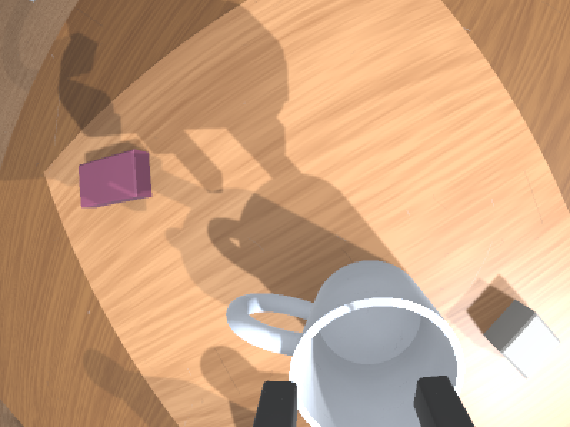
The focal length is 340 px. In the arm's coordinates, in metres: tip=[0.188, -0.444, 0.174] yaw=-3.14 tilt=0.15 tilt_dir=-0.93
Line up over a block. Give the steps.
Block: pixel (522, 337)
Spot straight below the gripper: (355, 299)
Error right in the picture ~ 0.092 m
Error up in the picture ~ -0.017 m
Picture right, in the arm's axes = (cos(yaw), sin(yaw)) = (cos(-3.14), sin(-3.14)) = (-1.000, -0.002)
Picture up, in the arm's axes = (-sin(yaw), cos(yaw)) = (0.002, -1.000)
Move = error right * picture right + error up * picture up = 0.092 * (-1.000, -0.002) + (-0.017) * (0.002, -1.000) = (-0.092, 0.017) m
New position = tip + move = (0.188, -0.444) + (-0.092, 0.017) = (0.096, -0.427) m
Distance to move = sqrt((-0.092)**2 + 0.017**2) = 0.094 m
Already lined up (within 0.02 m)? 0.094 >= 0.02, so no
